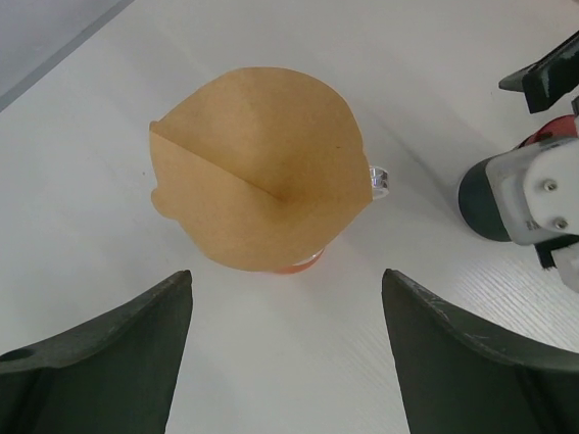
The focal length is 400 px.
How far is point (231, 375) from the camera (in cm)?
40.6
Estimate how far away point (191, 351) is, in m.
0.41
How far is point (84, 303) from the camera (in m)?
0.42
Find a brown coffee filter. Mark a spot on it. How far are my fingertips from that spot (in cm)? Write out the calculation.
Where the fingertips would meet: pixel (286, 278), depth: about 14.9 cm
Brown coffee filter: pixel (259, 161), depth: about 25.5 cm
Forward = object depth - fingertip depth = 25.5 - 14.9 = 10.6 cm
Right of the fingertips: about -1.8 cm
Down from the fingertips: about -6.2 cm
Distance = sqrt(forward^2 + right^2 + down^2) = sqrt(10.6^2 + (-1.8)^2 + (-6.2)^2) = 12.4 cm
